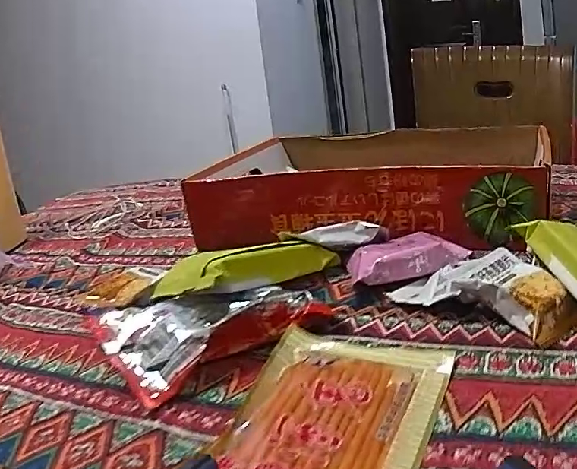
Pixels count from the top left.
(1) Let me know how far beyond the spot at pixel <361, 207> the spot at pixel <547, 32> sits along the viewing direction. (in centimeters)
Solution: around 223.9 centimeters
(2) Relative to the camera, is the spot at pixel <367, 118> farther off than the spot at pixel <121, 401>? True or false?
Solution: true
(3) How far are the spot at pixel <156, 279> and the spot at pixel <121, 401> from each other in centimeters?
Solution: around 14.4 centimeters
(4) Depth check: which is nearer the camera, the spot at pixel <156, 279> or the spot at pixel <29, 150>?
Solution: the spot at pixel <156, 279>
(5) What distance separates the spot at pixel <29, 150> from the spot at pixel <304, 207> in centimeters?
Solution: around 389.7 centimeters
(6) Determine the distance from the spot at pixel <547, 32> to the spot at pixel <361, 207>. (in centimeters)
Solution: around 281.2 centimeters
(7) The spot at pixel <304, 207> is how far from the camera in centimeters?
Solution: around 47.8 centimeters
